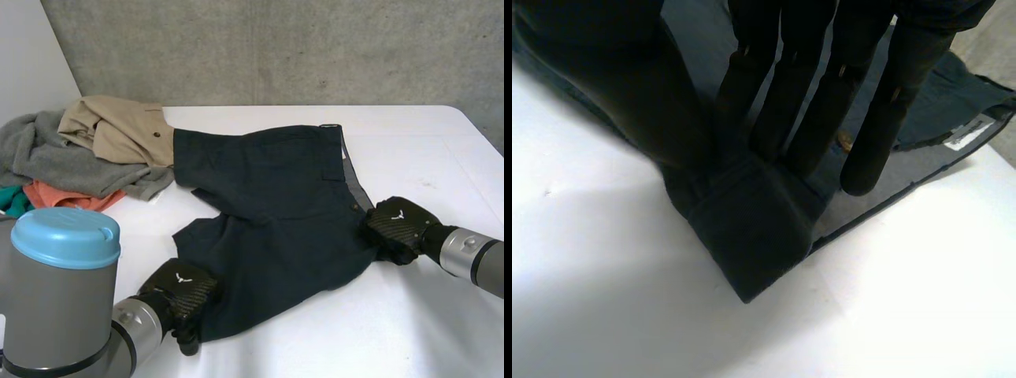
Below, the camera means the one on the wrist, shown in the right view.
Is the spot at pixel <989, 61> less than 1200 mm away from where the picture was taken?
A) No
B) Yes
B
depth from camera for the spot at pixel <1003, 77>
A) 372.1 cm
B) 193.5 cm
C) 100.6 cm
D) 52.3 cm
D
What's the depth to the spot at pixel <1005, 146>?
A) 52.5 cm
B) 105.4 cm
A
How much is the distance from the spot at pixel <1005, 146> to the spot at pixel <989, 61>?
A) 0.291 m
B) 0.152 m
B
